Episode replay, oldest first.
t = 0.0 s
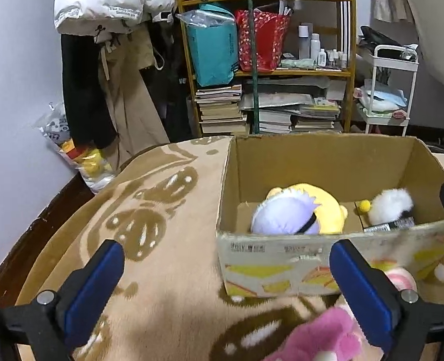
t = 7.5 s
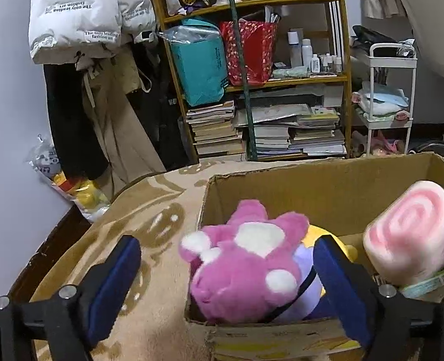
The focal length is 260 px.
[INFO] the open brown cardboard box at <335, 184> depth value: 9.2 inches
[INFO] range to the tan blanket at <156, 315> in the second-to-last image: 9.6 inches
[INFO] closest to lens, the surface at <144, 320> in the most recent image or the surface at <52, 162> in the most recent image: The surface at <144, 320> in the most recent image
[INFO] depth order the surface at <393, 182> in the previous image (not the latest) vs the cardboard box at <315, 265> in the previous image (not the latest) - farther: The surface at <393, 182> in the previous image (not the latest)
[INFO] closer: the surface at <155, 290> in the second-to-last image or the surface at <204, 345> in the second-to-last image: The surface at <204, 345> in the second-to-last image
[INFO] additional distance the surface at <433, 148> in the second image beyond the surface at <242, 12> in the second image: 5.7 inches
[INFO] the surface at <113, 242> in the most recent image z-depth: 14.9 inches
